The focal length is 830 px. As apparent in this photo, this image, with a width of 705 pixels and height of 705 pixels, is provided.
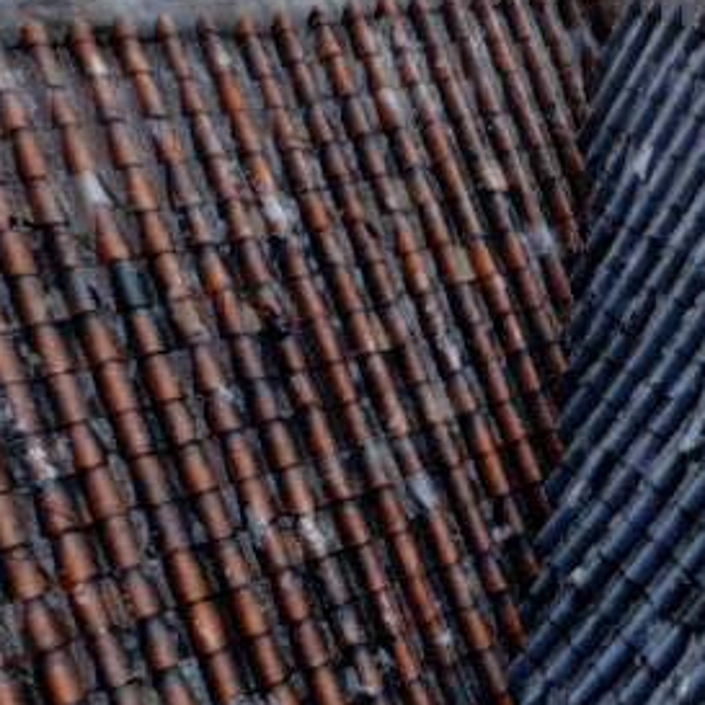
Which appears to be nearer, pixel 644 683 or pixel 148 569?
pixel 644 683

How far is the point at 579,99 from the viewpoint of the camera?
16.0ft

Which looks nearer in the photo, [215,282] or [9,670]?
[9,670]

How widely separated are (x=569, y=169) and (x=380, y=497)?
218cm

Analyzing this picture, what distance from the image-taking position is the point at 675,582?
318 centimetres

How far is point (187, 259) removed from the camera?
13.7 feet

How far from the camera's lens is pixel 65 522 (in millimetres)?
3610

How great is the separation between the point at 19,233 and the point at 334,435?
5.02 ft

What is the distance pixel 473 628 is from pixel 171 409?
1.66 m

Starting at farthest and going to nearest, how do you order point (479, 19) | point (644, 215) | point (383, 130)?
1. point (479, 19)
2. point (383, 130)
3. point (644, 215)

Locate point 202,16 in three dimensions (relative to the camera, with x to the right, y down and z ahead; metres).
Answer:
(-0.64, -1.53, 4.60)

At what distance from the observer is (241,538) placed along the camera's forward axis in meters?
3.74

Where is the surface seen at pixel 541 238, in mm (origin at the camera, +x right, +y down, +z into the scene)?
(1027, -589, 4513)

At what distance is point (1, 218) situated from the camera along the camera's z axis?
403cm

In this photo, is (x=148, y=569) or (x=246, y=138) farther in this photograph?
(x=246, y=138)

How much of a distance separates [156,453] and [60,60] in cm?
184

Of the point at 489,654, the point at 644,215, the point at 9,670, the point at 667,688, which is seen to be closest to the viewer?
the point at 667,688

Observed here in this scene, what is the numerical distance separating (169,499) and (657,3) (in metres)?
3.62

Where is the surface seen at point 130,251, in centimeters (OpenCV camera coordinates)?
(-93, -39, 412)

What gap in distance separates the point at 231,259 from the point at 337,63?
120 cm

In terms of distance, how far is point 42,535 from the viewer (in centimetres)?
362

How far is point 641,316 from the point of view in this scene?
13.0 ft

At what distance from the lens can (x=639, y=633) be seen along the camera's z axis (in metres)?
3.22
